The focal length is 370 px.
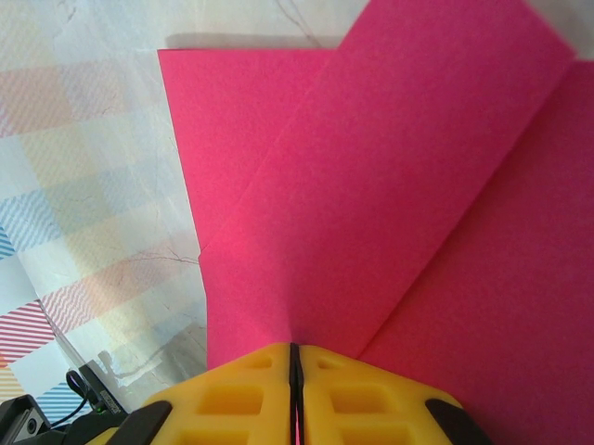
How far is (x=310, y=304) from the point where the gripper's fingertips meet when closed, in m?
0.02

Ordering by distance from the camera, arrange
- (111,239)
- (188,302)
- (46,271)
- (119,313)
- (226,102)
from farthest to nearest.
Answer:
(46,271) > (119,313) > (111,239) > (188,302) > (226,102)

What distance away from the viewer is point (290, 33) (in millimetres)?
57

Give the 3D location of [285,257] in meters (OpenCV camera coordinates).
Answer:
(-0.002, 0.007, 0.081)

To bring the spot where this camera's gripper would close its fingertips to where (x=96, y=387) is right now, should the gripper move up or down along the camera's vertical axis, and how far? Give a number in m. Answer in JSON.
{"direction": "down", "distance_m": 0.158}

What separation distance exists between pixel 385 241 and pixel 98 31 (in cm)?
9.6

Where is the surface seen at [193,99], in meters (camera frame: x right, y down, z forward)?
(-0.022, -0.028, 0.081)

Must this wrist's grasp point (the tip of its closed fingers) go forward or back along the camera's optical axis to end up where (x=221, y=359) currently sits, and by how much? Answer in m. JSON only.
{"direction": "forward", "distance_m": 0.034}

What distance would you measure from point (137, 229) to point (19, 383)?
2.155 feet

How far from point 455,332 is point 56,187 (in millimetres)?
219

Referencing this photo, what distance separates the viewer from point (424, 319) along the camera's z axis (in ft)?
0.20

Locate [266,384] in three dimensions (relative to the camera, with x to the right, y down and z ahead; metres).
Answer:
(-0.005, 0.030, 0.069)

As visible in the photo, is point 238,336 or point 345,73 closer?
point 345,73

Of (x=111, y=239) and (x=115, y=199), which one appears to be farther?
(x=111, y=239)

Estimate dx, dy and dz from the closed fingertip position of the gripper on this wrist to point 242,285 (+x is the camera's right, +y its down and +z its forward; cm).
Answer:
(-1.5, -1.9, 0.5)

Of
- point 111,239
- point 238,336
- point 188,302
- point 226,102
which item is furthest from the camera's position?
point 111,239

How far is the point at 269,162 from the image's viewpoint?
7.1cm

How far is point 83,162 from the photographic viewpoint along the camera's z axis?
15.3 cm

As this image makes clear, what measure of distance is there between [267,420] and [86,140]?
129mm

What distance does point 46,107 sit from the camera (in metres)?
0.16

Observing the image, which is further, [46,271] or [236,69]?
[46,271]

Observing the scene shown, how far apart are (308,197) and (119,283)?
159mm

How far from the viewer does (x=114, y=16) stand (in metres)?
0.09

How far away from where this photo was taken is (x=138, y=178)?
12.0 cm

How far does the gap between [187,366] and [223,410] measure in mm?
108

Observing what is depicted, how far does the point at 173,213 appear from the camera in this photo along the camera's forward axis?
113 mm

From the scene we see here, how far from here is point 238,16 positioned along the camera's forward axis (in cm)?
6.3
